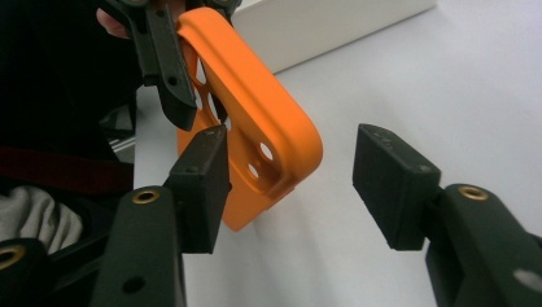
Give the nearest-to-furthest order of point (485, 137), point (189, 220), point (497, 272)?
point (497, 272), point (189, 220), point (485, 137)

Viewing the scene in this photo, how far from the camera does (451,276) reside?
0.218ft

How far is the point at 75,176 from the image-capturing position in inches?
13.74

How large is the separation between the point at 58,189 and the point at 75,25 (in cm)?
19.8

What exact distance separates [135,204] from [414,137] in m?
0.244

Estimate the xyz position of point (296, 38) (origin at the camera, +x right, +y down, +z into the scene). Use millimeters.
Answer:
(28, -129, 313)

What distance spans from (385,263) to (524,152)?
14.2 centimetres

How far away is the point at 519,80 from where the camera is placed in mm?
255

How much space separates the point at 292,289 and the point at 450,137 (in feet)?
0.598

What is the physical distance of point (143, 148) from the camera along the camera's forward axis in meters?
0.339

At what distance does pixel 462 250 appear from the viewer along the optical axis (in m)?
0.060

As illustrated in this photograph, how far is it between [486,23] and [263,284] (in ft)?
1.168

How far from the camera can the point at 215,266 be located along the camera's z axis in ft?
0.755

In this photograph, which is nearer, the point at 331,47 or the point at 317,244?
the point at 317,244

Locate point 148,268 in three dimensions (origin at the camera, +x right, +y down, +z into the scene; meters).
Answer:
(-0.022, 0.021, 0.050)

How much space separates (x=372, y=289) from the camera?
0.192 m

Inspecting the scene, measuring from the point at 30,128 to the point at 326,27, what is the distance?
0.333 meters

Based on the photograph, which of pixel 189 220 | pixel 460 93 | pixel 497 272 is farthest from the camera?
pixel 460 93

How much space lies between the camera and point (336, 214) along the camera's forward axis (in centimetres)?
22.9

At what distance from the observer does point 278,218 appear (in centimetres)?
24.1

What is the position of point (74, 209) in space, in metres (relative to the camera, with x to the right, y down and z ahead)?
(-0.224, 0.064, 0.320)
